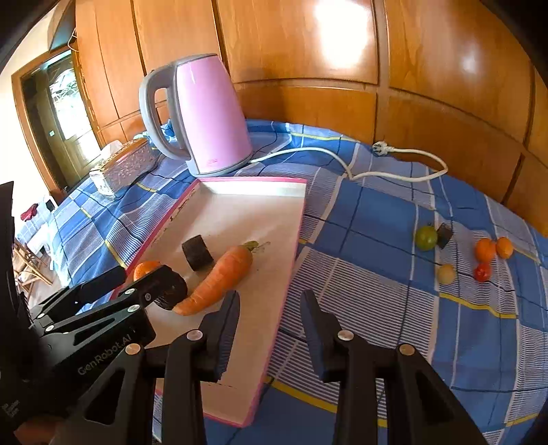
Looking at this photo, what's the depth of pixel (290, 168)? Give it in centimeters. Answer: Roughly 34.8 centimeters.
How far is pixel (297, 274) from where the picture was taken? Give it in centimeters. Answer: Maybe 22.4 centimeters.
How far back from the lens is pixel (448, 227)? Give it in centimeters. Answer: Looks like 21.1 centimeters.
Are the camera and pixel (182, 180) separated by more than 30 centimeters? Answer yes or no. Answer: yes
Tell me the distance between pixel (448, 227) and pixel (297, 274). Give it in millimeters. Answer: Just about 221 millimeters.
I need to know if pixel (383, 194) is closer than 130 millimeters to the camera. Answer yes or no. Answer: no
